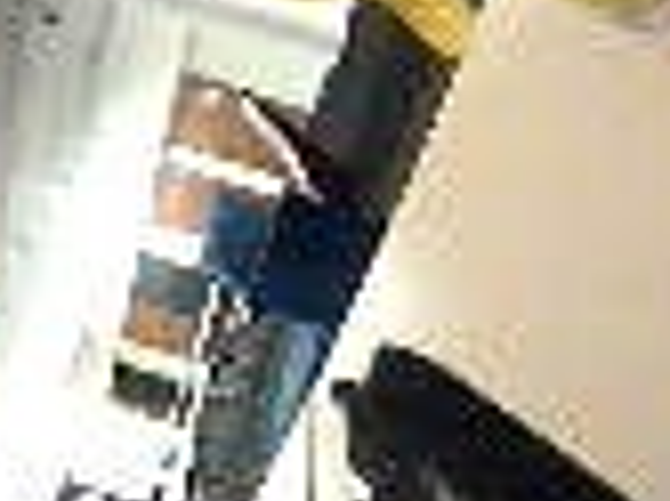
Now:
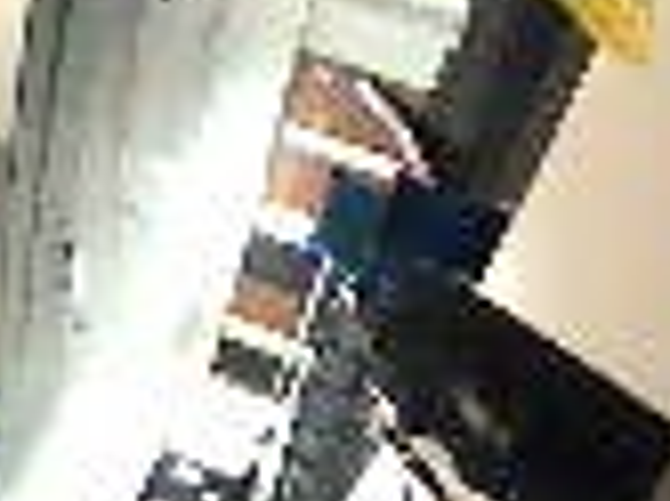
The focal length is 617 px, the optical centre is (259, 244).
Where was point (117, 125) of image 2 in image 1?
[3, 153]
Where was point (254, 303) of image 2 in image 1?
[147, 326]
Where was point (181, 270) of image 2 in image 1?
[72, 297]
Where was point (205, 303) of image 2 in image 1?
[98, 329]
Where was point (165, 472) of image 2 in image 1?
out of view
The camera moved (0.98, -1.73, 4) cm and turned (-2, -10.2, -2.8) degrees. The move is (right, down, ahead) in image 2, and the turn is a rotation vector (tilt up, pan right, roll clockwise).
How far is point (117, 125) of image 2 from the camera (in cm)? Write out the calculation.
Same point in image 1: (3, 153)
Lens distortion: too large to triangulate
Depth ~ 468.6 cm
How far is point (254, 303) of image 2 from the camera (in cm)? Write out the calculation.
Same point in image 1: (147, 326)
Lens distortion: small
With the camera's turn undone = (147, 326) rotated by (2, 10.2, 2.8) degrees = (255, 300)
Shift in y = 300 - 303 = -3 px, too small to triangulate
Depth ~ 601.2 cm
